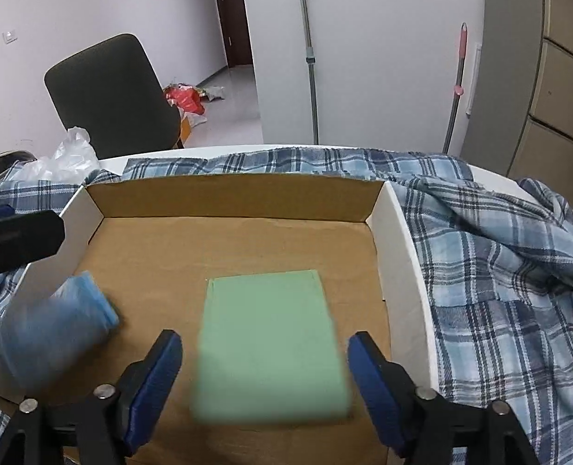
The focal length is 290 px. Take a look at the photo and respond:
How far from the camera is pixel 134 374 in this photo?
0.236ft

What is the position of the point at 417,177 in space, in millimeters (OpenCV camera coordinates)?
(110, -47, 219)

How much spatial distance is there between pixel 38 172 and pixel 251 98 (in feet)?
8.518

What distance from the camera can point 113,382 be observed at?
0.411 ft

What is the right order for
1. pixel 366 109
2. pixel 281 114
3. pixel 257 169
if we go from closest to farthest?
pixel 257 169 < pixel 366 109 < pixel 281 114

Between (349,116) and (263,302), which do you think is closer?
(263,302)

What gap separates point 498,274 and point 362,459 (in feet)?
0.509

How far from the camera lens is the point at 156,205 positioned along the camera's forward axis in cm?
20.7

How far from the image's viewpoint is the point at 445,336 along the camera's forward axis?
0.144m

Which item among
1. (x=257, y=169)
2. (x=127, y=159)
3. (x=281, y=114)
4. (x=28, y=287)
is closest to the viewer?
(x=28, y=287)

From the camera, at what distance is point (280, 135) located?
131.1 centimetres

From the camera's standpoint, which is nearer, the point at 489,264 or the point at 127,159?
the point at 489,264

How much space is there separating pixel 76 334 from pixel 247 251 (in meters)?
0.123

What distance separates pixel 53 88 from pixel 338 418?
41.84 inches

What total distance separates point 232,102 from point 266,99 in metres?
1.490

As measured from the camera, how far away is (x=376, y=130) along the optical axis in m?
1.173

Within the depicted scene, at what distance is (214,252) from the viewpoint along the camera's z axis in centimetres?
19.2

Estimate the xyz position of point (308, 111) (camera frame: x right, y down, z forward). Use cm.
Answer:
(10.3, -53.8, 117.9)

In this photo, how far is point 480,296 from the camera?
0.156 meters

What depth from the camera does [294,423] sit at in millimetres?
115

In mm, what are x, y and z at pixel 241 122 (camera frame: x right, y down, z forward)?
(-335, -874, 2118)

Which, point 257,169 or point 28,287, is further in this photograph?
point 257,169

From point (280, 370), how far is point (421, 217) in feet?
0.515
